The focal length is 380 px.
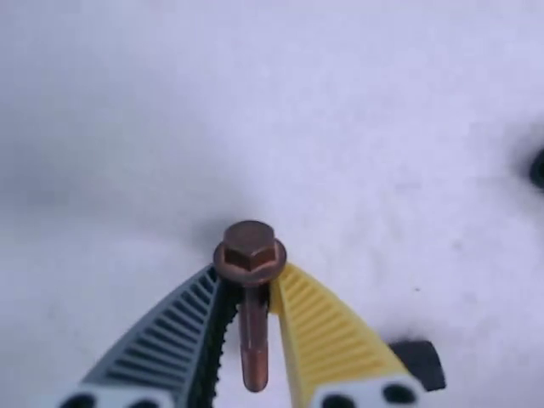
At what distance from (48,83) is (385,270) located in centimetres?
12.4

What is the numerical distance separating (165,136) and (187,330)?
58 millimetres

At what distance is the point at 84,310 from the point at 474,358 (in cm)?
15.5

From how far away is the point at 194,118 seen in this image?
115 mm

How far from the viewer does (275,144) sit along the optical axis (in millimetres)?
119

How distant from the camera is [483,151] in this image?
12.0cm

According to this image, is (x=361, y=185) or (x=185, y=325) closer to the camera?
(x=185, y=325)

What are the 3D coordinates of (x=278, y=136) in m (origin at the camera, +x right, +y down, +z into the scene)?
(0.002, -0.021, 0.118)

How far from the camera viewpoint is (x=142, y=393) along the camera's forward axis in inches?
2.92

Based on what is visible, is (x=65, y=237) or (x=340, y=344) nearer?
(x=340, y=344)

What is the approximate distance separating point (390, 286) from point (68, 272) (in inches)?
4.60

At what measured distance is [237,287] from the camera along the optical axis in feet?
0.37

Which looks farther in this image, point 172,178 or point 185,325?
point 172,178

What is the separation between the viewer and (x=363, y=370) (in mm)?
82

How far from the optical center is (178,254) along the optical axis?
13.5 centimetres

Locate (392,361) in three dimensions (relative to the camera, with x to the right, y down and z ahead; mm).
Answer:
(26, 34, 83)

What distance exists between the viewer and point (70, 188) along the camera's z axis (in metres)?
0.12
